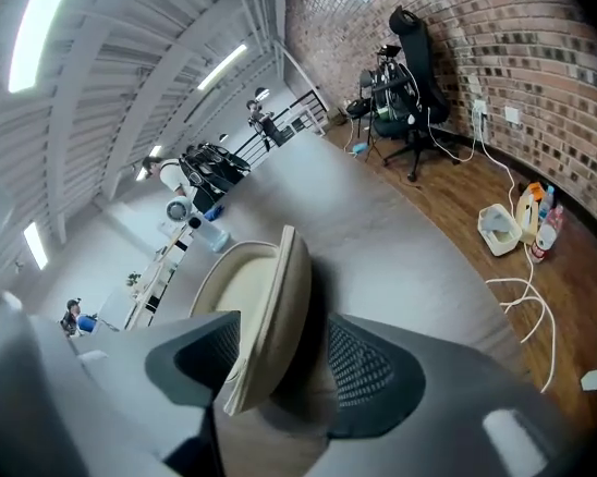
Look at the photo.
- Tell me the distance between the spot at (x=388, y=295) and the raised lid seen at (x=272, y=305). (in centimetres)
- Just about 9.1 centimetres.
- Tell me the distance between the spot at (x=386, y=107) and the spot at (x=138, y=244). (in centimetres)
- Just about 505.8 centimetres.
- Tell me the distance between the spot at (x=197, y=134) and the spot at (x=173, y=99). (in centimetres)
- Just about 163.5 centimetres.
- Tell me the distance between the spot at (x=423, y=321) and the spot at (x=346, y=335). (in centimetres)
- Just about 6.9 centimetres.
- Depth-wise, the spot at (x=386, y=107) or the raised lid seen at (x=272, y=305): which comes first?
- The raised lid seen at (x=272, y=305), it seems.
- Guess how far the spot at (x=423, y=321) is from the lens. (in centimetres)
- Estimated at 9.5 centimetres.
